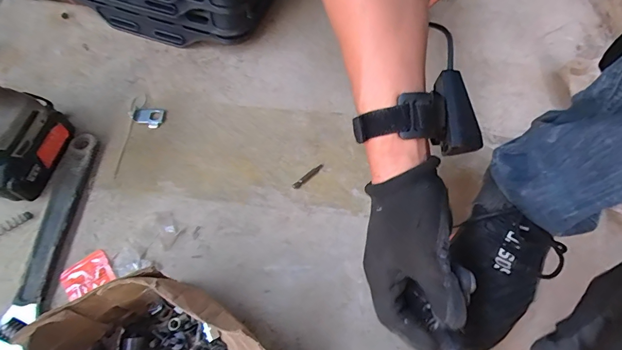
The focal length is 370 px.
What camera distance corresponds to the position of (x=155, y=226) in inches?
17.27

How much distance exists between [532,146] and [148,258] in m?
0.41

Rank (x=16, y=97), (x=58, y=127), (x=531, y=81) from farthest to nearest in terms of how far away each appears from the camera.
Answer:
1. (x=531, y=81)
2. (x=58, y=127)
3. (x=16, y=97)

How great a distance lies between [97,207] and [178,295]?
0.20 meters

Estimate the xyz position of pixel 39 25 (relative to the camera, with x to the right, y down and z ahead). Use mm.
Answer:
(-432, -238, 592)

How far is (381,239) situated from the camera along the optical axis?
297 millimetres

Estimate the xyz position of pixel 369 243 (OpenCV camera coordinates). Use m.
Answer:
(0.049, 0.057, 0.311)

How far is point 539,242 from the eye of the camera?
36.6 cm

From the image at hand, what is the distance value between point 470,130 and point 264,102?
0.31m

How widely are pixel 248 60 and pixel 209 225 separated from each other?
26.6 centimetres

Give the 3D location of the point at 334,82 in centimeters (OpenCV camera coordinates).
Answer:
(3.4, -13.5, 54.4)

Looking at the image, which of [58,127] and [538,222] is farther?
[58,127]

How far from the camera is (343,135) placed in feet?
1.66

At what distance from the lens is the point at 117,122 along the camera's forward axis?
50.9 cm

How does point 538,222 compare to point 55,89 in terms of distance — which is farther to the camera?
point 55,89

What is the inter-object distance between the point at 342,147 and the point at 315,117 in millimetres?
63

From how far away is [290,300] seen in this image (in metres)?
0.41

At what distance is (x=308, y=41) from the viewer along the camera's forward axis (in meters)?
0.59

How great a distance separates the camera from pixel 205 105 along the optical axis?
53.4 centimetres

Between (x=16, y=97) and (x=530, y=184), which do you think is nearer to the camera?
(x=530, y=184)

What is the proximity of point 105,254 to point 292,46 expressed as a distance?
39.2 cm

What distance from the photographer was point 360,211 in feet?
1.51

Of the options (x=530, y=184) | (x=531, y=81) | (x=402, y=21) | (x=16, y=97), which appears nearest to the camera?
(x=402, y=21)
